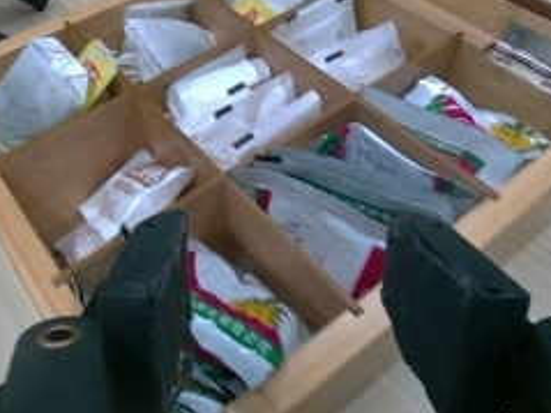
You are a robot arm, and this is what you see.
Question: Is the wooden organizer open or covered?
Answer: It's open, with the contents of its compartments visible from above.

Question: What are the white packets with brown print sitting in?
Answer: a compartment of a wooden divided tray

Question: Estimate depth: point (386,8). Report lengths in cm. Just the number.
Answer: 26.8

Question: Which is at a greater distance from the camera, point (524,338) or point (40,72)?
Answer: point (40,72)

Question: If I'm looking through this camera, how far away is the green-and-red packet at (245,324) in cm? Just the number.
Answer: 15.4

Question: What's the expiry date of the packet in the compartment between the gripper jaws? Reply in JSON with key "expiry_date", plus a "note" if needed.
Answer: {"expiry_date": null, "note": "can't tell from the photo, no readable date"}

